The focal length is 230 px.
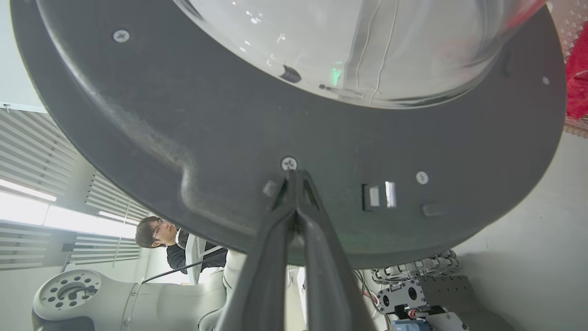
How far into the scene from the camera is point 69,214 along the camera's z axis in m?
2.78

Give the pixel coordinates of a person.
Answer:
(158, 231)

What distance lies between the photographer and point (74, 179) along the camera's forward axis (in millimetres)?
2767

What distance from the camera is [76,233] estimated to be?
291.6 cm

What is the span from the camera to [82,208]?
116.66 inches
